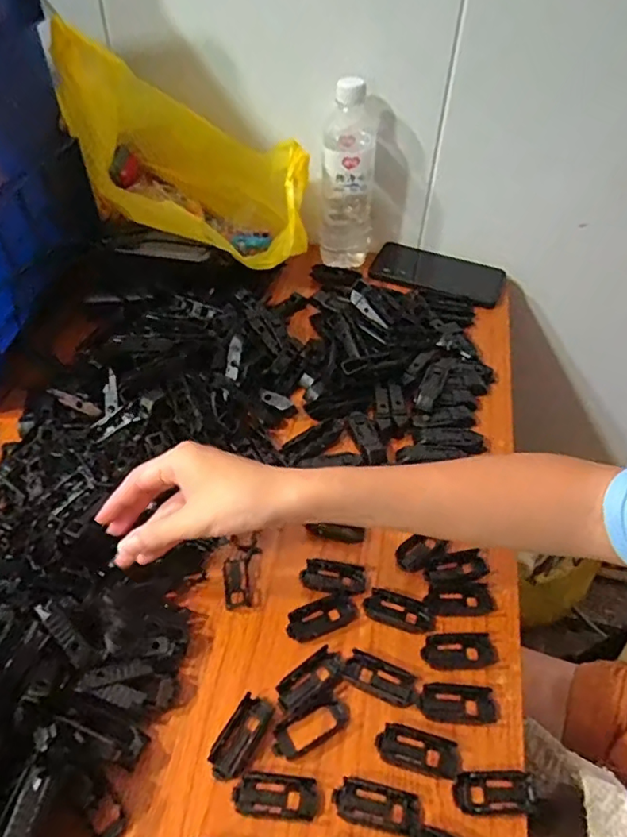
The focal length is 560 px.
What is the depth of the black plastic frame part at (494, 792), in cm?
33.8
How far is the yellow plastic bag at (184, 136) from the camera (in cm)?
61.5
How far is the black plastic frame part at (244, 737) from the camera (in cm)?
35.8
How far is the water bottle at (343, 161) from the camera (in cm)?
67.6
